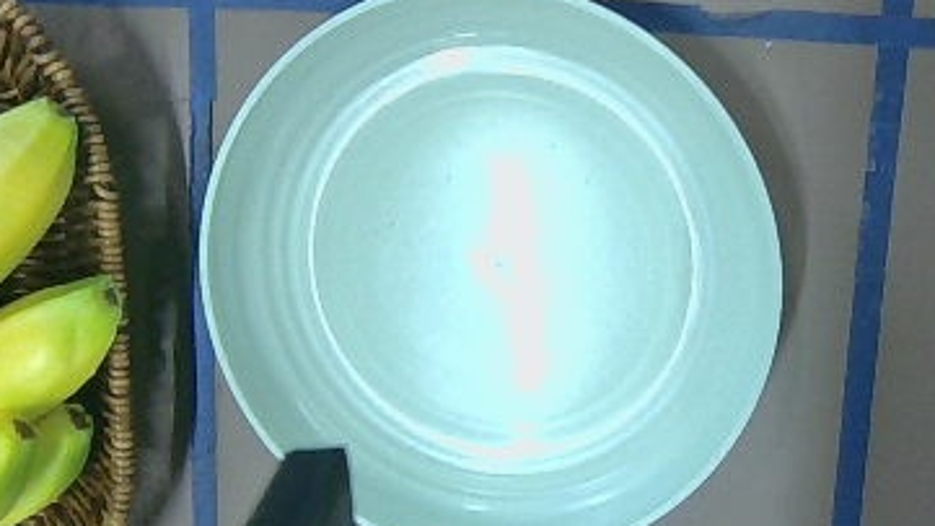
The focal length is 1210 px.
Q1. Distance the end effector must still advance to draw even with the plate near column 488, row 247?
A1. Around 9.9 inches to go.

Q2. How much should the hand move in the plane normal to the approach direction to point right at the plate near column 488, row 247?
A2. The gripper should go 2.5 inches to the left and 1.5 inches down.

